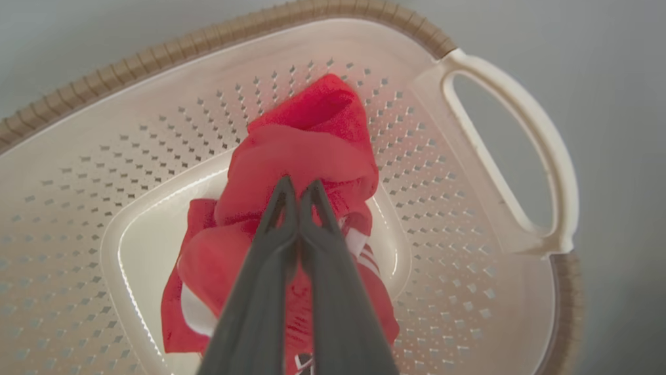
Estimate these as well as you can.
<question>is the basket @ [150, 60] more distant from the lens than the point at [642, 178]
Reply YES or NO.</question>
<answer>NO.</answer>
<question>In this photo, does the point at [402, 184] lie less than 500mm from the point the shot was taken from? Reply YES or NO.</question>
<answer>YES.</answer>
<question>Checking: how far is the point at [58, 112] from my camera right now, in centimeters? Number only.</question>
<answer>14.7</answer>
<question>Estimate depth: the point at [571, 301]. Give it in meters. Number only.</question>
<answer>0.167</answer>
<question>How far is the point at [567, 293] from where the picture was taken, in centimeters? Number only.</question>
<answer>16.9</answer>
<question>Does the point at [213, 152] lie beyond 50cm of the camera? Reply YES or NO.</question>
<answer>NO.</answer>
